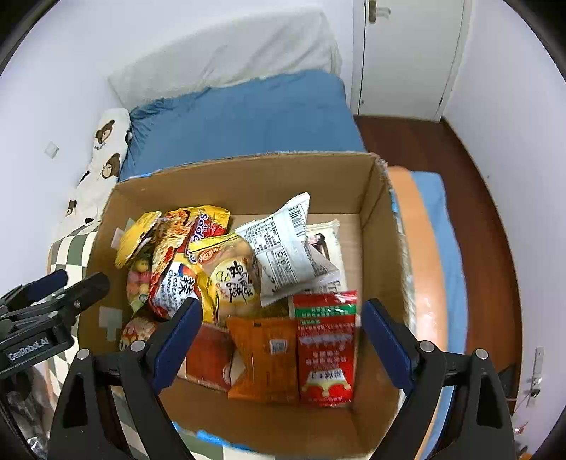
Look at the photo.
- Estimate the true distance between the red packet near (325,347) and the spot at pixel (372,333).
- 11 cm
- Camera distance of the spot at pixel (437,274)?
- 20 cm
- How far from the camera would you say the red packet near (325,347) is?
- 18 cm
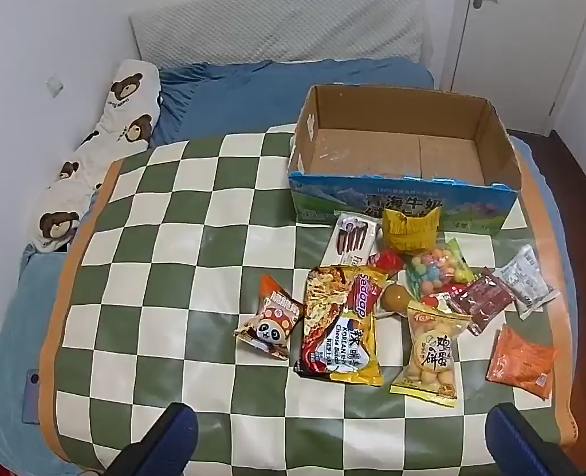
- Estimate the true distance between the box near (404,142) and the checked mat near (154,256).
- 48 cm
- Camera distance of the box near (404,142)?
- 63 cm
- How far from the camera would you say the checked mat near (154,256) is?
- 53 cm
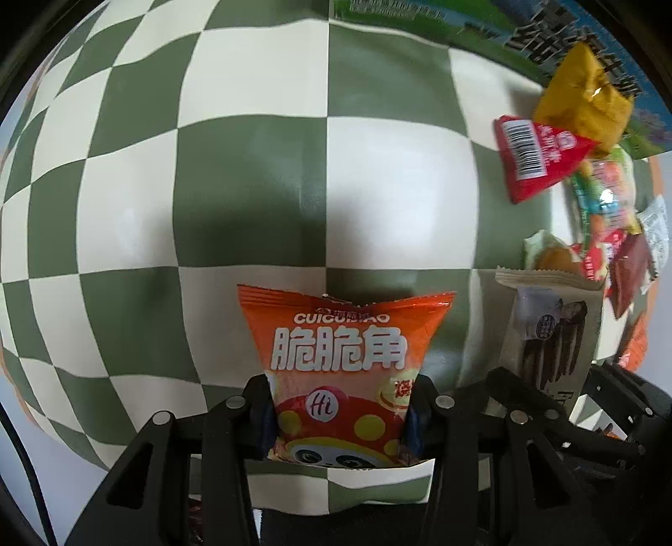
- Estimate the true distance between the spot at pixel (457,199) and the spot at pixel (332,420).
- 13 cm
- Camera distance of the orange snack packet near (340,348)?
- 8 cm
- How far from the camera would you say the spot at pixel (457,199) is?
- 13 cm
